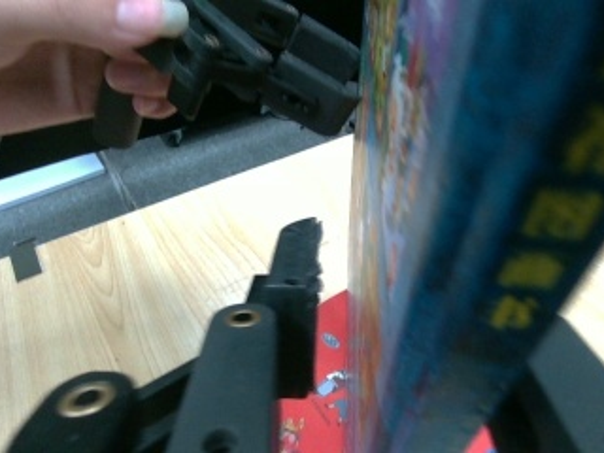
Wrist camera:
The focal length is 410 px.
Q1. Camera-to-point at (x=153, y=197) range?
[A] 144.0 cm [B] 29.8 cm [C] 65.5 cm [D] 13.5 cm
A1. A

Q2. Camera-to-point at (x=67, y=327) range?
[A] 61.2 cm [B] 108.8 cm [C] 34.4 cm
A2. C

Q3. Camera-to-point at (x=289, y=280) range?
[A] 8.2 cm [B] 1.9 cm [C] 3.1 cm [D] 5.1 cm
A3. A

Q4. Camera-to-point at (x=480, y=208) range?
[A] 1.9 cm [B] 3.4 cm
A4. B

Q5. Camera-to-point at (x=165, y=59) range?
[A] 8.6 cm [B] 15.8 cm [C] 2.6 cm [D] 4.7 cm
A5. B

